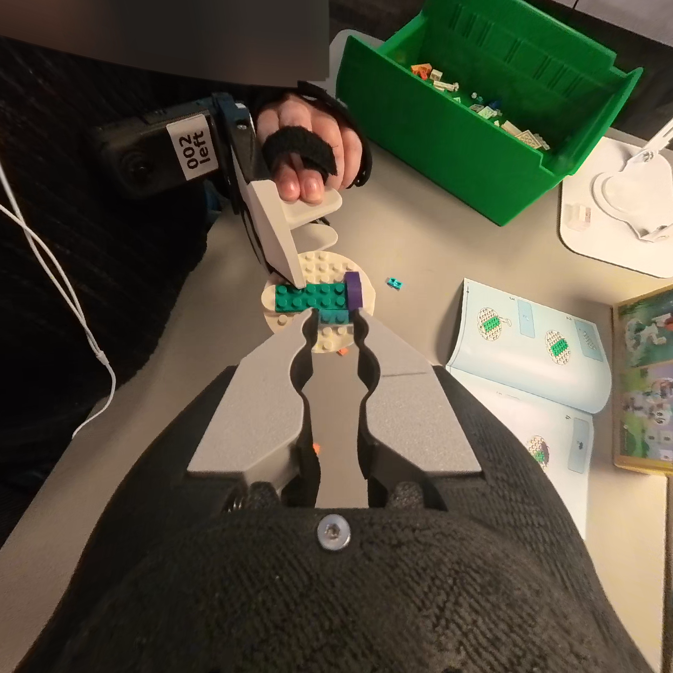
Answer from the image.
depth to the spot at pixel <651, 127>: 1.336 m.
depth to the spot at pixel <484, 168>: 0.328 m.
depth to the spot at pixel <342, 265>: 0.172 m.
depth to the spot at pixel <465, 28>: 0.395 m.
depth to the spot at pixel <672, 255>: 0.387 m.
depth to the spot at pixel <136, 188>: 0.206 m.
